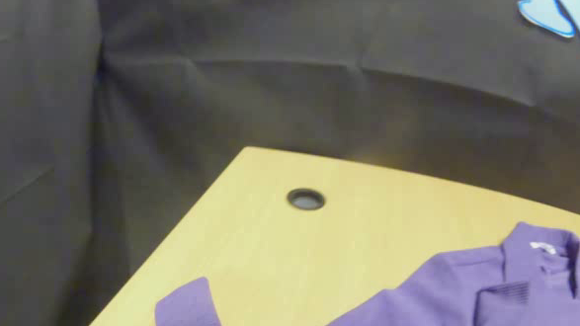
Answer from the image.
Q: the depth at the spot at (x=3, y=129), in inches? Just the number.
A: 18.3
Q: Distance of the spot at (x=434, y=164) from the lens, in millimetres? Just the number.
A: 541
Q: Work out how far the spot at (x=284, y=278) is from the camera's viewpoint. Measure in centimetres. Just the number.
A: 30.5
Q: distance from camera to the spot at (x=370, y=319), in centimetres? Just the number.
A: 24.5
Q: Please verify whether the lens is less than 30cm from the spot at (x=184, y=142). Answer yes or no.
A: no
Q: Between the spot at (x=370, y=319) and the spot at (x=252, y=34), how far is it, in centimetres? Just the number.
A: 57.1
